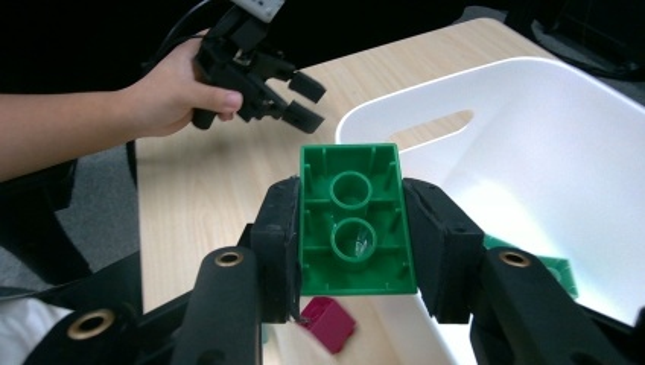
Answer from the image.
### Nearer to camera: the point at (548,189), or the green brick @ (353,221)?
For the point at (548,189) versus the green brick @ (353,221), closer to the camera is the green brick @ (353,221).

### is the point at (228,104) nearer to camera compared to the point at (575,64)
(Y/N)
Y

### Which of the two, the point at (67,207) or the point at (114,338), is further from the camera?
Of the point at (67,207) and the point at (114,338), the one sitting further away is the point at (67,207).

